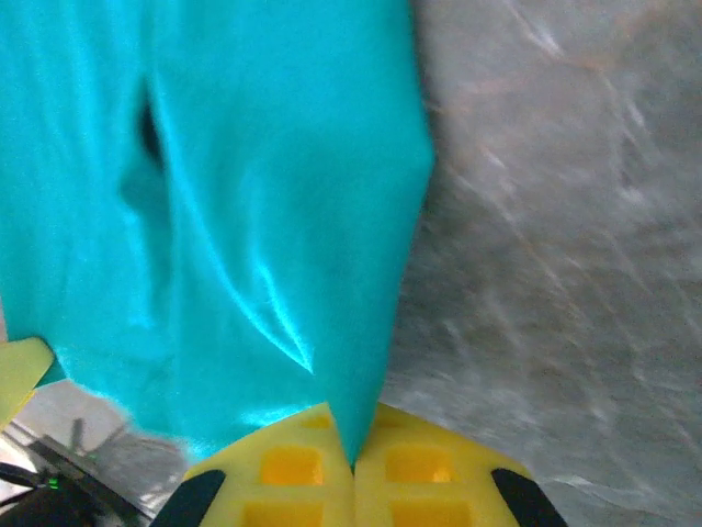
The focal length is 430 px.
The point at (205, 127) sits one hundred sixteen millimetres from the camera.
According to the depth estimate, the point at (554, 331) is ninety-one millimetres from the camera.
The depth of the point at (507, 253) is ninety-two millimetres.
